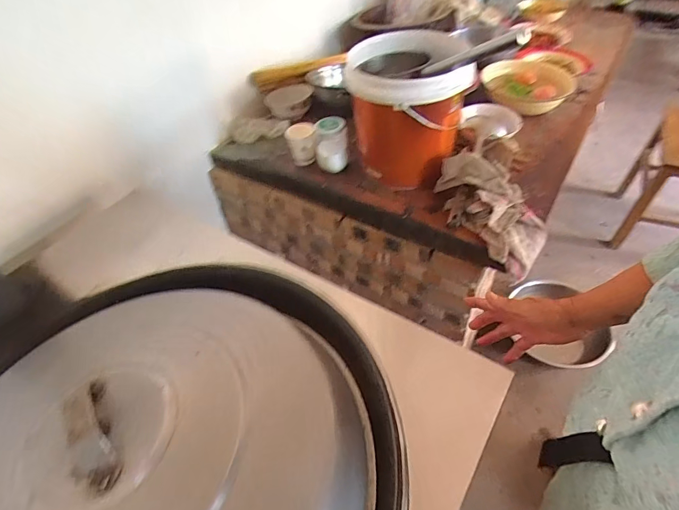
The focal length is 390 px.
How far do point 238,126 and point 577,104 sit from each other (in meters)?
0.990

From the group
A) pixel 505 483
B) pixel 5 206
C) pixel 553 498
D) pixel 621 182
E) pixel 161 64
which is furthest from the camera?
pixel 621 182

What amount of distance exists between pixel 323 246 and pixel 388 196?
0.263 metres

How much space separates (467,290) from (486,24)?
1052mm

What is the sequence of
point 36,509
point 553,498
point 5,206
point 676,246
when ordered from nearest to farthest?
point 36,509 → point 676,246 → point 553,498 → point 5,206

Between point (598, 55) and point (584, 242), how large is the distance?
660 millimetres

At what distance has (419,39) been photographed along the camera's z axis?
926mm

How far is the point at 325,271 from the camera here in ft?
3.730

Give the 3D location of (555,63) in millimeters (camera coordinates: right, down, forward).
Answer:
(706, -625, 1263)

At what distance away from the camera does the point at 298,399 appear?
0.462 meters

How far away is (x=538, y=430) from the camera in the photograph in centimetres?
108.5

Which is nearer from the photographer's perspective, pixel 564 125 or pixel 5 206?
pixel 5 206

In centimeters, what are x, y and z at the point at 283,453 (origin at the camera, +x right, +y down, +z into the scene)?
(-6.1, 21.4, 41.9)

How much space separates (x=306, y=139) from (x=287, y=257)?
388 millimetres

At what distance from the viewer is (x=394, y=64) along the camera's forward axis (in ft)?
2.981

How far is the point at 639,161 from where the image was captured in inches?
61.28

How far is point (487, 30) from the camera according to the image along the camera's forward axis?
4.361ft

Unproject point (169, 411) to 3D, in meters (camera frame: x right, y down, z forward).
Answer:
(-0.185, 0.170, 0.422)

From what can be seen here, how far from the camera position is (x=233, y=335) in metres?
0.509

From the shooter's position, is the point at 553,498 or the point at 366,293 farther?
the point at 366,293

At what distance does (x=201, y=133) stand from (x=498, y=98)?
818mm

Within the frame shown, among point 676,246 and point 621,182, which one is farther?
point 621,182

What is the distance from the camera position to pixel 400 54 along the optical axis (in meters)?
0.902
